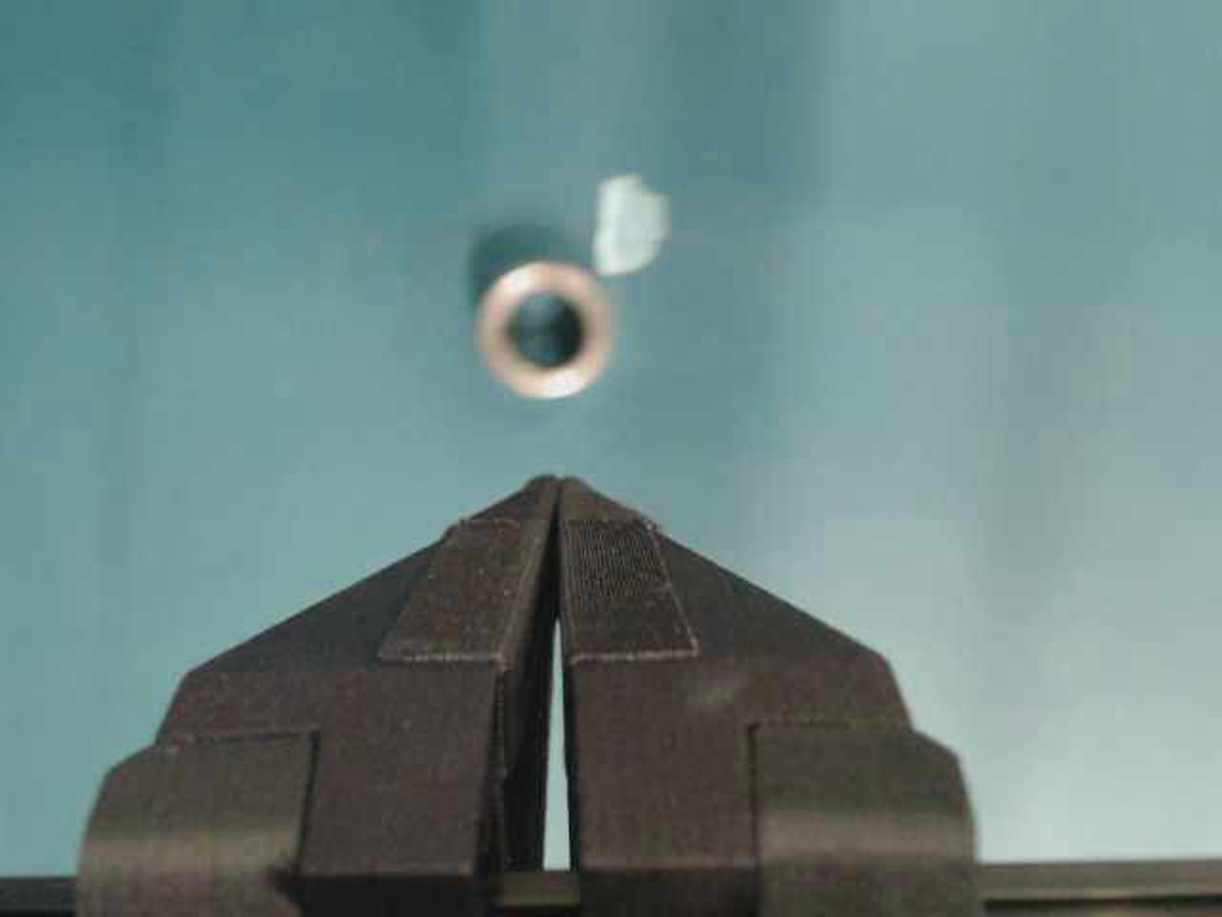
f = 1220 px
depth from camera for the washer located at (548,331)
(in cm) 22.5 centimetres.
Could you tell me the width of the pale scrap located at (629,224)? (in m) 0.013 metres.
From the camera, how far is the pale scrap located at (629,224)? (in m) 0.219 metres.
